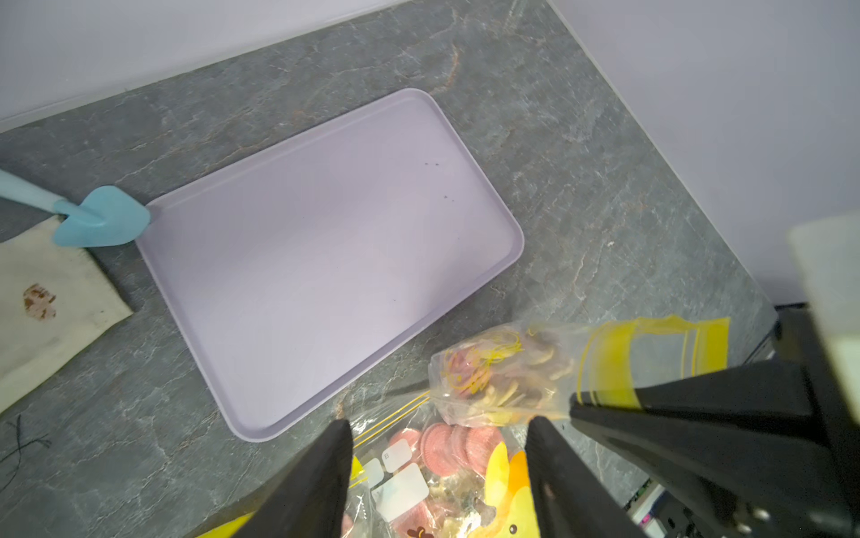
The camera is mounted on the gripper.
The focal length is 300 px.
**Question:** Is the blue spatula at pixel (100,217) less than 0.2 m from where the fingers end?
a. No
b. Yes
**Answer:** a. No

